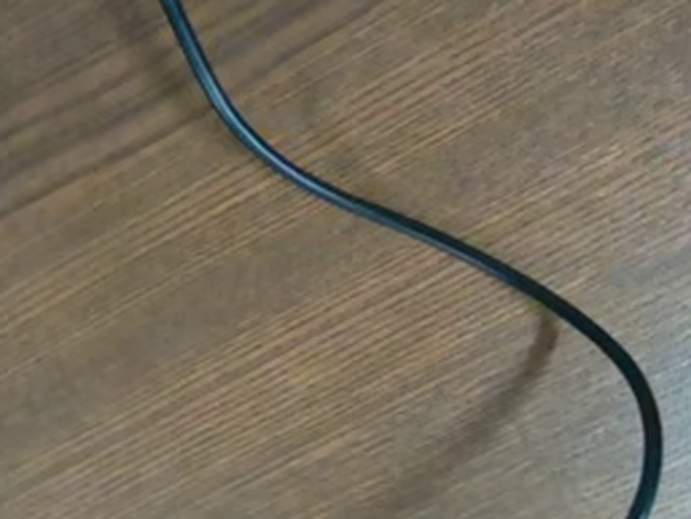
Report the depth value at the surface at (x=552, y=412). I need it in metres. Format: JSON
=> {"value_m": 0.247}
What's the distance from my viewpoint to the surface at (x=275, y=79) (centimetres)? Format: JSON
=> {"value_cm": 25.5}
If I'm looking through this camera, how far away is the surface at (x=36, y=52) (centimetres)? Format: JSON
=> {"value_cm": 26.3}
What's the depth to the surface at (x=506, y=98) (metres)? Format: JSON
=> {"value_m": 0.249}
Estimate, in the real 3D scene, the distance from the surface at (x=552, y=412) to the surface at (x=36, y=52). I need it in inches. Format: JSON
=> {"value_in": 7.3}
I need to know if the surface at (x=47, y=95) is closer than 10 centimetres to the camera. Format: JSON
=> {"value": false}
